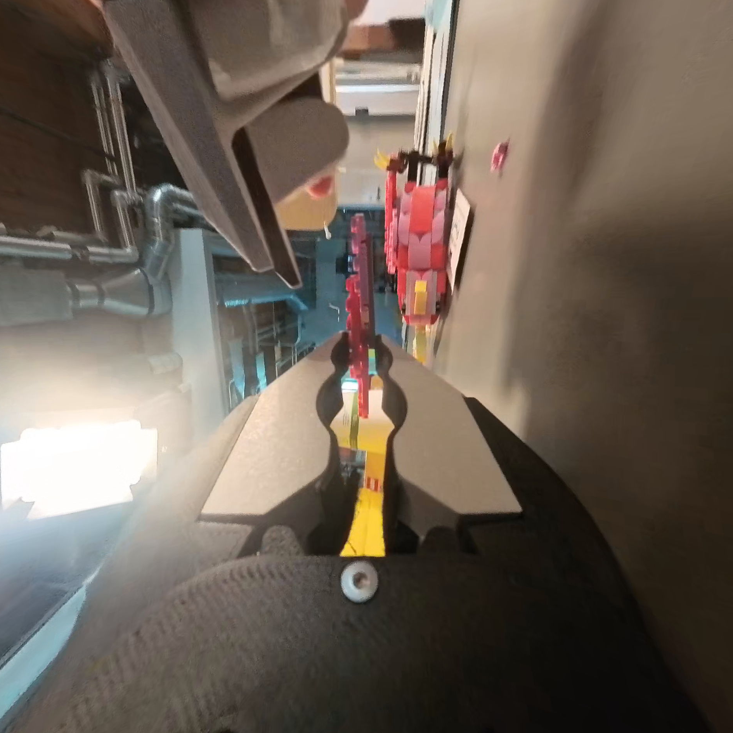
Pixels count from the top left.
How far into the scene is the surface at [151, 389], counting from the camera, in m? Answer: 2.858 meters
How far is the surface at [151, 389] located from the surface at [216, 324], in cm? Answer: 83.2 centimeters
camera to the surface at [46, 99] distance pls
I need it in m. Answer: 2.155 meters
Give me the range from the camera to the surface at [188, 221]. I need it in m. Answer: 3.162 meters
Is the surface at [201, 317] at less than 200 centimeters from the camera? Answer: no
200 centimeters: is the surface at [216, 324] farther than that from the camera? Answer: yes
